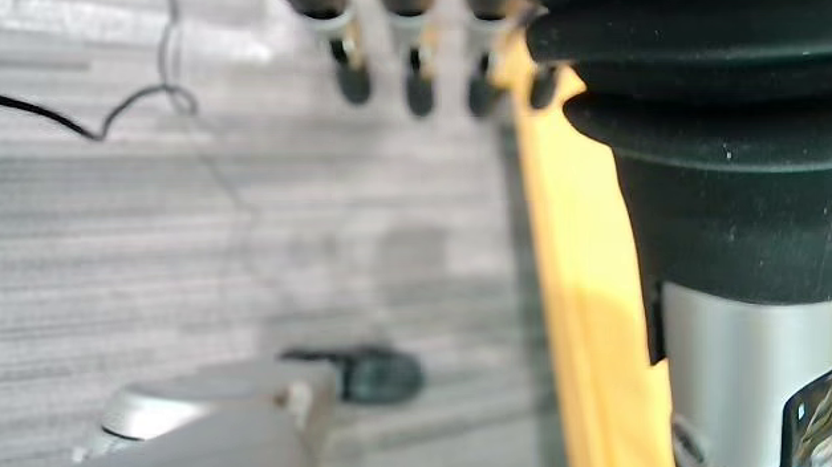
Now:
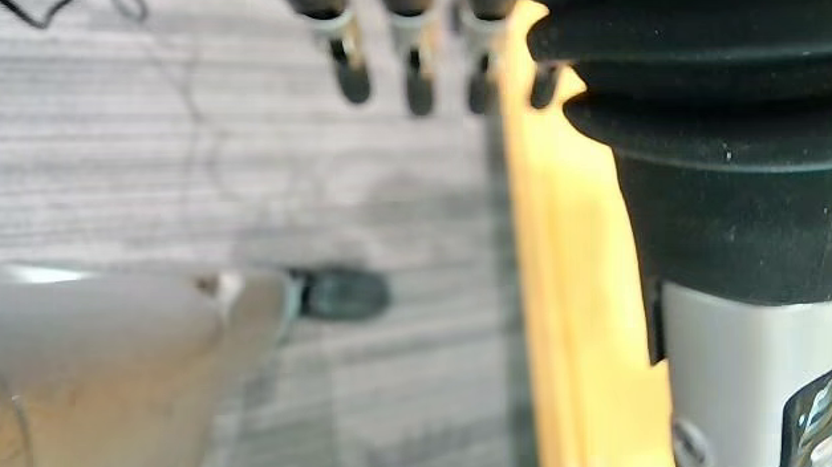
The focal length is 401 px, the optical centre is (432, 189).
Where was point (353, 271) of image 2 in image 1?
[387, 351]
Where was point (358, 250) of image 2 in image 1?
[393, 330]
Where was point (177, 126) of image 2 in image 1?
[229, 216]
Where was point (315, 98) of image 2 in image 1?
[352, 185]
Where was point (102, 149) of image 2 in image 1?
[163, 240]
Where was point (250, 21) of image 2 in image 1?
[296, 118]
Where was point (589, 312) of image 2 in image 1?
[627, 404]
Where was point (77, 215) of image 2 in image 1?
[137, 304]
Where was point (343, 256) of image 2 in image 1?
[378, 337]
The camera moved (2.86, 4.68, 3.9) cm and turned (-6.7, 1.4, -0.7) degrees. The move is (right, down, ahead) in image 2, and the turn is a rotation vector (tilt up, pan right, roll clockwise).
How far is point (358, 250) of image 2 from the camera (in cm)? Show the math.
In image 1: (393, 330)
Lens distortion: small
With the camera's turn undone = (393, 330) rotated by (6.7, -1.4, 0.7) degrees = (383, 279)
Parallax in y = 279 - 250 = 29 px
Pixels from centre = 279 - 189 = 90 px
Depth = (focal length * move down - pixels from centre * move ahead) / parallax = (401 * 4.68 - 90 * 3.9) / 29 = (1876.68 - 351) / 29 = 1525.68 / 29 = 52.6 cm
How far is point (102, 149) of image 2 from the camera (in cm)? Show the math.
In image 1: (163, 240)
Lens distortion: small
With the camera's turn undone = (163, 240) rotated by (6.7, -1.4, 0.7) degrees = (150, 190)
Parallax in x = 150 - 102 = 48 px
Pixels from centre = 150 - 432 = -282 px
Depth = (focal length * move right - pixels from centre * move ahead) / parallax = (401 * 2.86 - (-282) * 3.9) / 48 = (1146.86 - (-1099.8)) / 48 = 2246.66 / 48 = 46.8 cm
